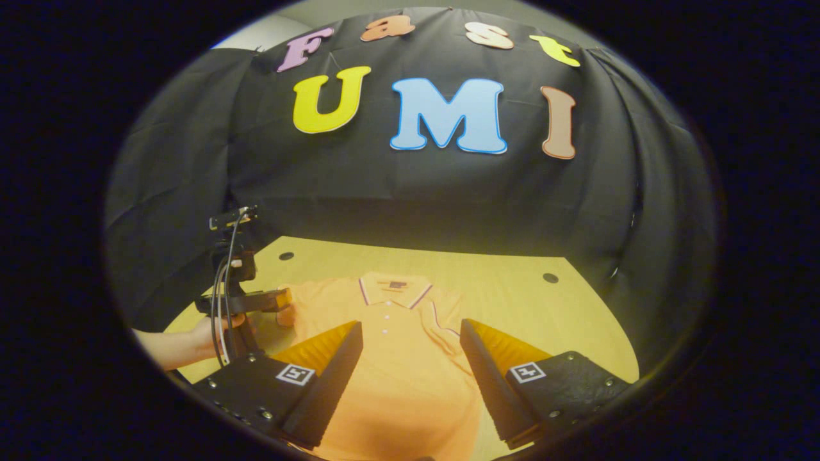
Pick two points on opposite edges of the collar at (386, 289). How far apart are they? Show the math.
Real span ≈ 14.9 cm
Opposite edges: (360, 287), (425, 293)
Span in pixels = √((425 − 360)² + (293 − 287)²) = 65 px
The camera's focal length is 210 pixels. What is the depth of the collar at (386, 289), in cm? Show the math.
Distance = focal length × real span ÷ span in pixels = 210 × 14.9 ÷ 65 = 48.1 cm
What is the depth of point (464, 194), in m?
0.591
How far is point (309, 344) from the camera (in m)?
0.100
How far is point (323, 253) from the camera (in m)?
0.598
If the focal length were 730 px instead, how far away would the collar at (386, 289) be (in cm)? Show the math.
Distance = focal length × real span ÷ span in pixels = 730 × 14.9 ÷ 65 = 167.3 cm
